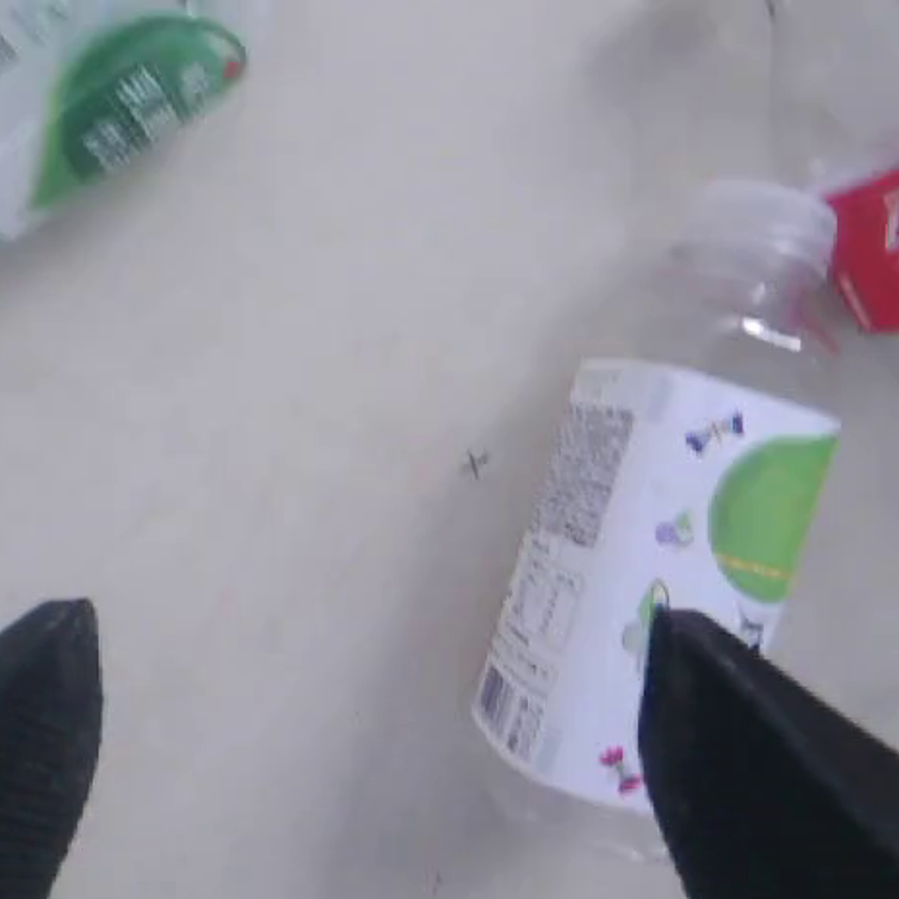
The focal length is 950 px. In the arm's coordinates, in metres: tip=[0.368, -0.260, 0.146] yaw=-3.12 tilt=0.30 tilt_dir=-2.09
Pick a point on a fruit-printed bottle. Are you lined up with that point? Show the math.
Fruit-printed bottle: at (667, 561)
Spot straight below the gripper: (291, 472)
Gap right in the image ~ 0.088 m
Gap up in the image ~ -0.015 m
Image right, in the arm's axes = (cos(yaw), sin(yaw)) = (cos(-3.12), sin(-3.12)) = (-1.000, -0.022)
Image up, in the arm's axes = (-sin(yaw), cos(yaw)) = (0.022, -1.000)
Move = gap right * image right + gap up * image up = 0.088 * (-1.000, -0.022) + (-0.015) * (0.022, -1.000) = (-0.088, 0.013) m
Target = tip + move = (0.368, -0.260) + (-0.088, 0.013) = (0.280, -0.247) m
Length of the move = sqrt((-0.088)**2 + 0.013**2) = 0.089 m
Lined up (within 0.02 m)? 0.089 >= 0.02, so no
